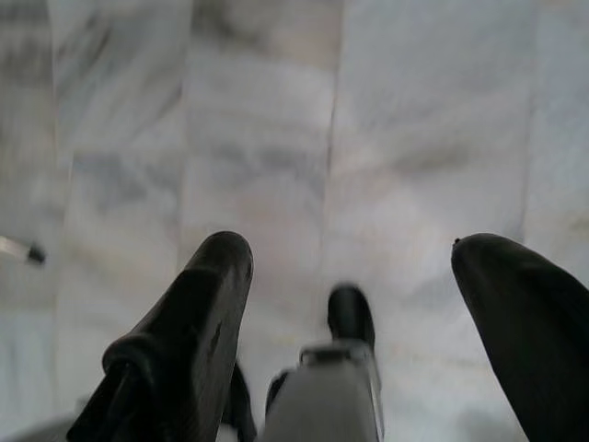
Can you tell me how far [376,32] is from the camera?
68.7cm

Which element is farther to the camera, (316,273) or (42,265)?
(42,265)

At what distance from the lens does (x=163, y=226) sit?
749 millimetres

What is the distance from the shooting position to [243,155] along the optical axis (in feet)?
2.355

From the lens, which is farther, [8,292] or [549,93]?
[8,292]

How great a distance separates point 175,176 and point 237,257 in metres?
0.710

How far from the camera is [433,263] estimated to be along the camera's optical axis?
2.054 ft

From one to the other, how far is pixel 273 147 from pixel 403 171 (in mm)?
240

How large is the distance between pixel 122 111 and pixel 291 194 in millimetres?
437

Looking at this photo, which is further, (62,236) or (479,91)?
(62,236)

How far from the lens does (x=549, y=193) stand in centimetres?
60.8

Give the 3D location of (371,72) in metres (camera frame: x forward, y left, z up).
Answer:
(0.681, -0.137, 0.266)

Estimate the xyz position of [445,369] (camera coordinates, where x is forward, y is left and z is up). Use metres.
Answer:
(0.607, -0.243, -0.245)

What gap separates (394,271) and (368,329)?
10.6 centimetres

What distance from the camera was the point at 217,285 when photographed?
7.3 cm

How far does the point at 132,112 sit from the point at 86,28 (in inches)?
9.62

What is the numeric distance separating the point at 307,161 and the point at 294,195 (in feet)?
0.219

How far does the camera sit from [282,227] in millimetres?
684

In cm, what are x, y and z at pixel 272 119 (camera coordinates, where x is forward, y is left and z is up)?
(71.3, 4.4, 18.8)

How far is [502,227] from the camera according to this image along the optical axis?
61.4 centimetres

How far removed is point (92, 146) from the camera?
82.5 cm
